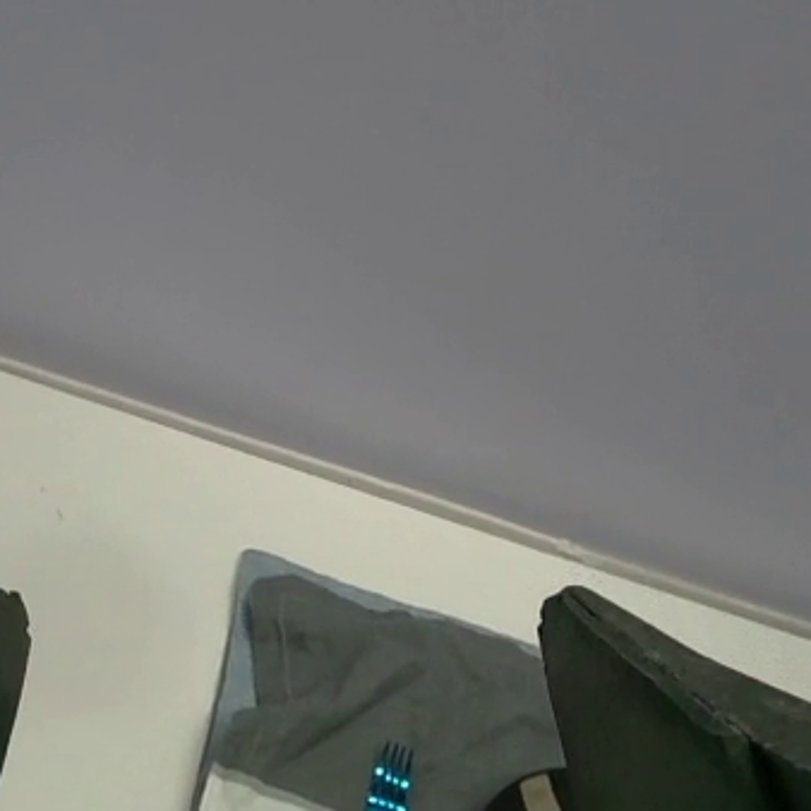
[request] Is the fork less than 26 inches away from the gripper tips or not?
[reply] Yes.
